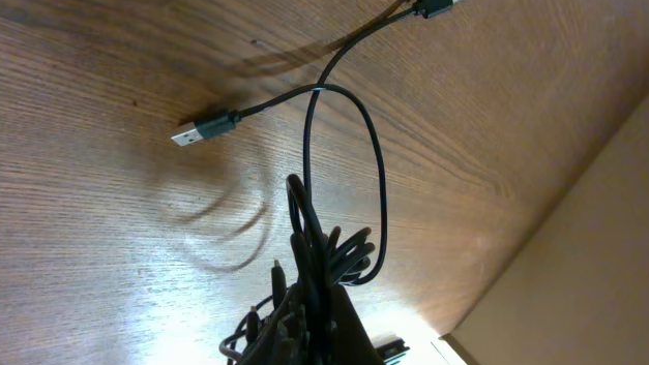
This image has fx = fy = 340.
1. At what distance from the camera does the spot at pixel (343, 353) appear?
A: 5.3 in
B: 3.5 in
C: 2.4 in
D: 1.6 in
C
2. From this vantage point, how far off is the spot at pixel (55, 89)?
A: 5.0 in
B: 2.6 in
A
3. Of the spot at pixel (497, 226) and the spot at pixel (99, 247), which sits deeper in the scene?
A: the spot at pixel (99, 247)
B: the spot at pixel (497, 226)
B
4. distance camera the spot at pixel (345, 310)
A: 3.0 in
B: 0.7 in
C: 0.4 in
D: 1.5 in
A
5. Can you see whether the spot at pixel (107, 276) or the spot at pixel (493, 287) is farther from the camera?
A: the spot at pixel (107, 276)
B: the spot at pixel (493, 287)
B
